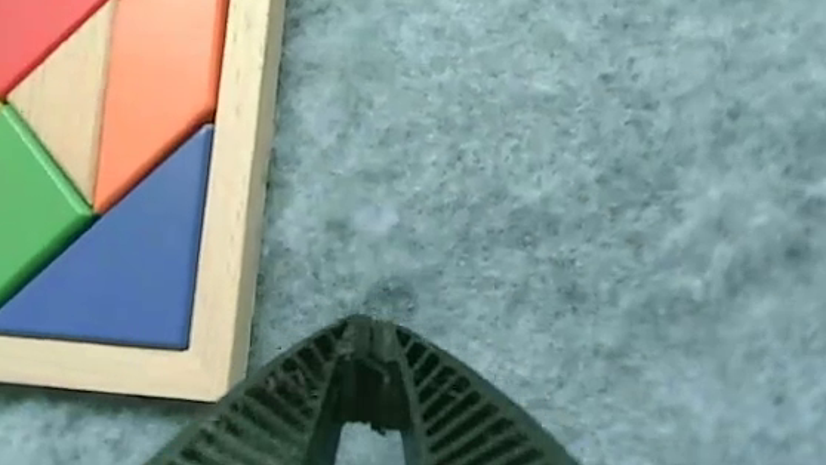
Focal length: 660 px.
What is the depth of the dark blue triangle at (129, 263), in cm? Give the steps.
Real size ≈ 3.1 cm
Edge pixels: (93, 224), (189, 329)
Size in the image = √((189 - 93)² + (329 - 224)²) = 142 px
Distance from the camera = focal length × real size / size in the image = 660 × 3.1 / 142 = 14.4 cm
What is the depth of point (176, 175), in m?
0.141
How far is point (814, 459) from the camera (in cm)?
12.1
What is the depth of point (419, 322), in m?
0.135
